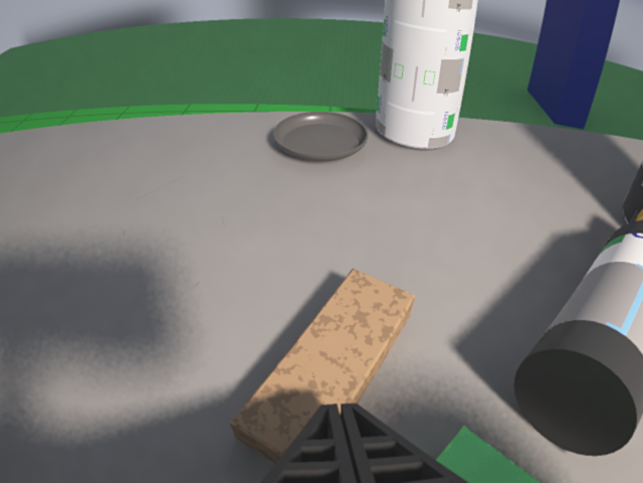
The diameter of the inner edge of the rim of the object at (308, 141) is 6 cm.
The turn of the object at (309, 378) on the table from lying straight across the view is 59 degrees.
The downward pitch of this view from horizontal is 43 degrees.
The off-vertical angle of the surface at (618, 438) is 0 degrees.
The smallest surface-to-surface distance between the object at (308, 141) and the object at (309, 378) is 9 cm.
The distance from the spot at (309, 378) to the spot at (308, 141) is 17 cm.
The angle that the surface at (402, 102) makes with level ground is 90 degrees.
